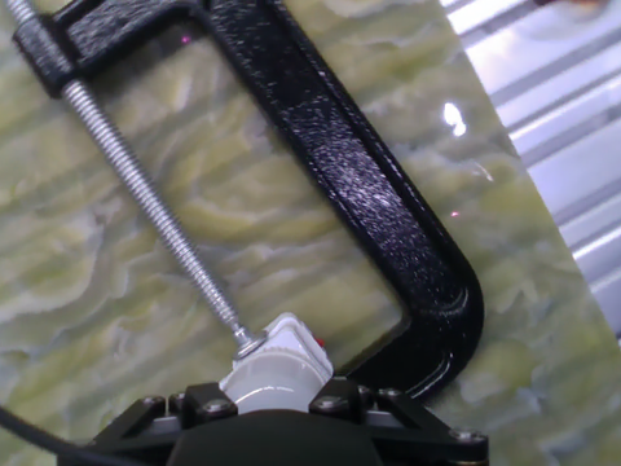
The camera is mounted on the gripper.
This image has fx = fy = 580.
Between the black C-clamp at (384, 221) and the white socket at (289, 339), the one that lies farther from the camera is the black C-clamp.
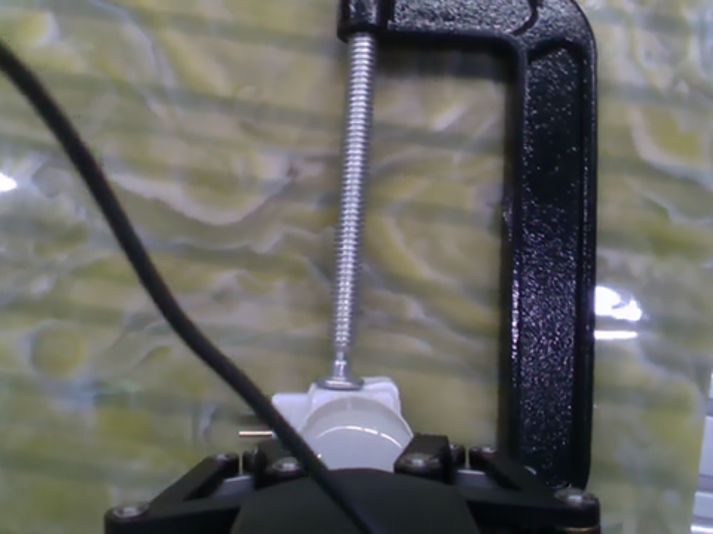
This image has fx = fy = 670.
Between the bulb at (355, 438) and the spot at (202, 166), the one that lies farther from the camera is the spot at (202, 166).
